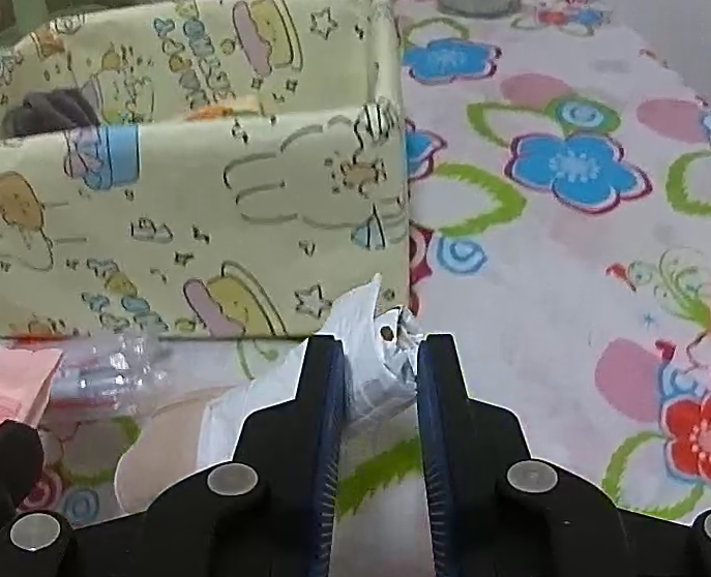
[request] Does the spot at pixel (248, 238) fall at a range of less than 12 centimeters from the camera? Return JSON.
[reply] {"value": false}
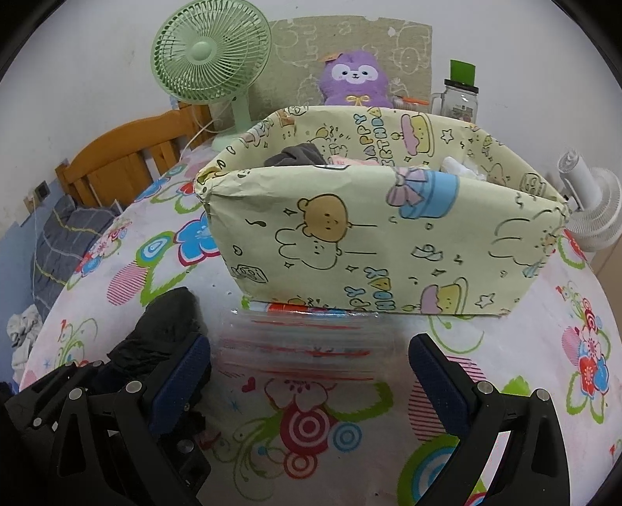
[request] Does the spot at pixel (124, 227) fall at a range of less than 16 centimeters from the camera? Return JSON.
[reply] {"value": false}
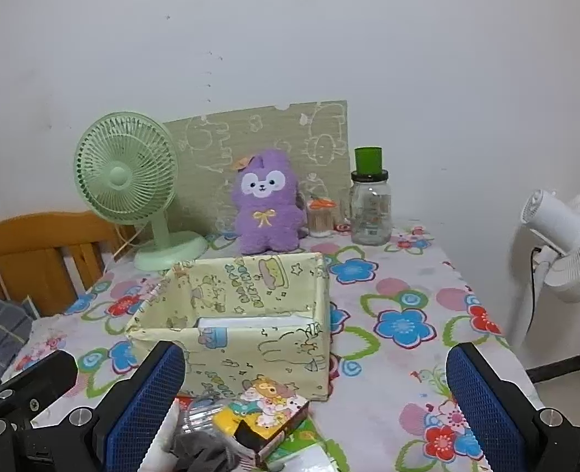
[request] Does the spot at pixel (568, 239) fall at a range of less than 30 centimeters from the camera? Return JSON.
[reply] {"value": false}
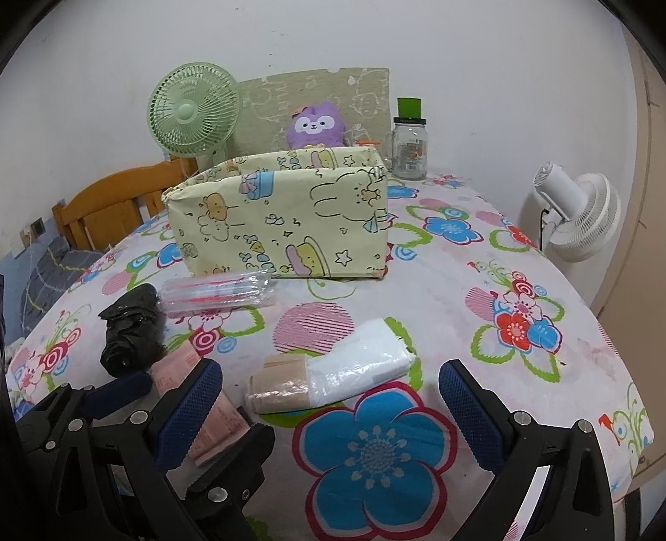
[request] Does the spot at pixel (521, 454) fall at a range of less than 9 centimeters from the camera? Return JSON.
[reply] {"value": true}
